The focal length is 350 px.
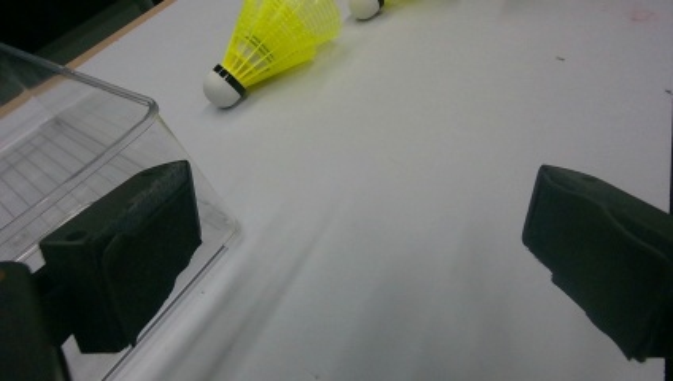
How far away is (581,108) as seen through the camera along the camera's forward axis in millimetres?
181

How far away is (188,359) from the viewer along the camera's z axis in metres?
0.142

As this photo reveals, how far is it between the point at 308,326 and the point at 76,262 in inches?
3.89

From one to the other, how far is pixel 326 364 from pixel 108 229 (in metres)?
0.097

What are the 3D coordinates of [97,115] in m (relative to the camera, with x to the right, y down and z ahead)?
(-0.128, -0.040, 0.182)

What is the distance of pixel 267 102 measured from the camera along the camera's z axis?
25.0cm

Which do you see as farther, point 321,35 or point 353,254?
point 321,35

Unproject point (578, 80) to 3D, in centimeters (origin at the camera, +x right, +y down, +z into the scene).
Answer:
(13.8, -6.3, 19.5)

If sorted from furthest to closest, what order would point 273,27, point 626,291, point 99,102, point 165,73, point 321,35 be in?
1. point 165,73
2. point 321,35
3. point 273,27
4. point 99,102
5. point 626,291

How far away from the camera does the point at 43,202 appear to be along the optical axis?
9.9 cm

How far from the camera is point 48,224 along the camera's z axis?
10.2cm

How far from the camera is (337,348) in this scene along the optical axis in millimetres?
132

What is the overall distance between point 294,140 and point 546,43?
0.175 meters

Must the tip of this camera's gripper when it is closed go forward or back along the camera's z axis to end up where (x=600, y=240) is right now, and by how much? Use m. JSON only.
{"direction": "back", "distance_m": 0.047}

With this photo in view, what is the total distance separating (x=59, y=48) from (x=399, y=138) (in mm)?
1818

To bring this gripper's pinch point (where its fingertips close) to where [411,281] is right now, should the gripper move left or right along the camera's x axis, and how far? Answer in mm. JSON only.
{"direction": "right", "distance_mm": 21}

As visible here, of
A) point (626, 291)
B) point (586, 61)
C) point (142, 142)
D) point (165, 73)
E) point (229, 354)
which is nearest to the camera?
point (626, 291)

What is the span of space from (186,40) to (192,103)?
5.13 inches

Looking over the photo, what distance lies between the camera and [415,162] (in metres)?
0.183

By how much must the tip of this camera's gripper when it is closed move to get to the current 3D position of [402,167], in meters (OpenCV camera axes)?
(0.025, -0.014, 0.071)

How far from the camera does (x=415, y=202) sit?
16.7 cm

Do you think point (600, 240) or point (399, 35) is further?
point (399, 35)

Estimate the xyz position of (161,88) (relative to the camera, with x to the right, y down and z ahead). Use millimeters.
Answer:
(-155, -91, 302)

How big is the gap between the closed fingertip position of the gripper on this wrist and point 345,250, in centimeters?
5.4

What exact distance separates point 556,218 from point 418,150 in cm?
11.7

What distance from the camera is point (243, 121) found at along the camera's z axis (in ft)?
0.793
